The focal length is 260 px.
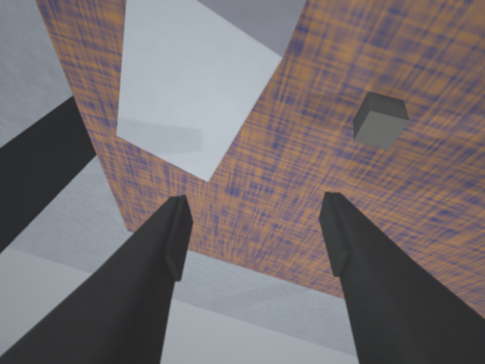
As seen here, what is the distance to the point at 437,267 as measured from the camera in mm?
350

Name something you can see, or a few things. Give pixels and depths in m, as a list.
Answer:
- box (198, 74): 0.126 m
- cube (379, 120): 0.186 m

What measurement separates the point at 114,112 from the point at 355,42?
0.841ft

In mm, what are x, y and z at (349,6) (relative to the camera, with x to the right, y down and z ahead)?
(71, -116, 165)

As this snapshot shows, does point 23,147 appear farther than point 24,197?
No

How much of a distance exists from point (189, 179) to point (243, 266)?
25.7 cm

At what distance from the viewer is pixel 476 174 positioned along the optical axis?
22.6 centimetres

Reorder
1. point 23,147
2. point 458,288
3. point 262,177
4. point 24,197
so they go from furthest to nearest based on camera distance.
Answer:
point 24,197, point 23,147, point 458,288, point 262,177

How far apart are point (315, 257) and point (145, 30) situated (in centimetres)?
39.6

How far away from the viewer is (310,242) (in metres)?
0.389

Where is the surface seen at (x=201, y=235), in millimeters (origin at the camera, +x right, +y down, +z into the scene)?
(-73, 98, 470)

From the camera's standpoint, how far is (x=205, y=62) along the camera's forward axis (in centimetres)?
12.1

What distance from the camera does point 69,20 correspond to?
0.231 m

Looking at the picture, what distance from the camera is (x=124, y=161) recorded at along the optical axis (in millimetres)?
364

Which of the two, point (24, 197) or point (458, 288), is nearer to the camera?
point (458, 288)

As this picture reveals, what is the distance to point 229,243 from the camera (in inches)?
18.34

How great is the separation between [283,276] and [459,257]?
293 millimetres

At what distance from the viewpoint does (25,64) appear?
135.9 centimetres
